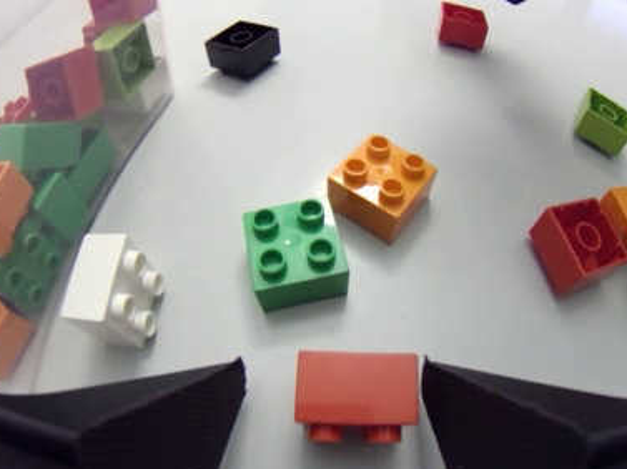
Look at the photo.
**I'm curious how long the oblong red brick is. Tell me briefly.**
Best guess, 3.1 centimeters.

**Does the oblong red brick surpass 3 centimeters in width? Return a boolean.**
false

**What is the depth value of the table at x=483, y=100? Tell me briefly.**
Looks like 19.0 centimeters.

